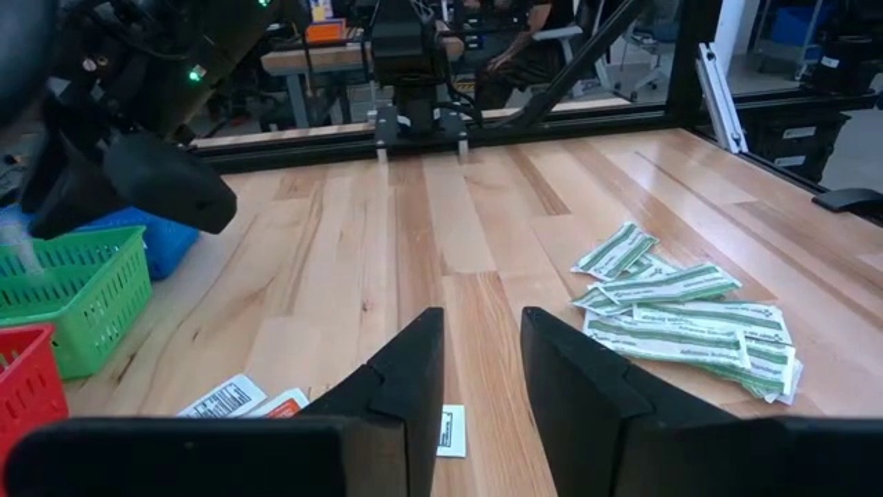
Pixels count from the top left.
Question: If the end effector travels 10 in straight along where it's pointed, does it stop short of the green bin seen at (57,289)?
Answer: no

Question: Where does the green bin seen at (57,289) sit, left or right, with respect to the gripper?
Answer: left

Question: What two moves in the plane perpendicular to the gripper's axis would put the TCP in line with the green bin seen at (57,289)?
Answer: left: 12.3 in; down: 3.5 in

